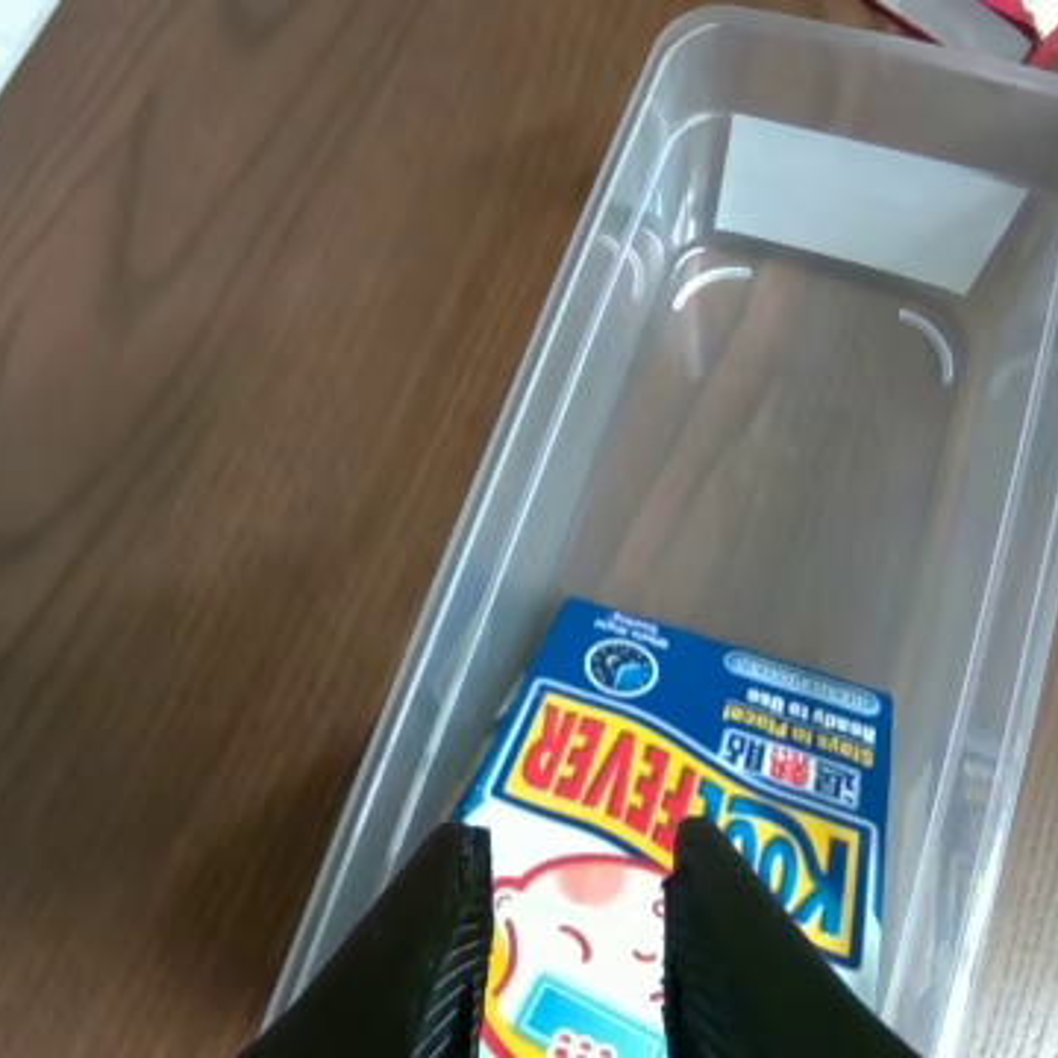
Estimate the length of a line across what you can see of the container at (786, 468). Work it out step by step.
Actual size ≈ 13.3 cm
Edge pixels: (471, 498), (1050, 628)
Apparent size = √((1050 - 471)² + (628 - 498)²) = 593 px
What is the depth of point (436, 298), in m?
0.363
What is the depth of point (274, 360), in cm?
36.0
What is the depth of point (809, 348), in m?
0.341
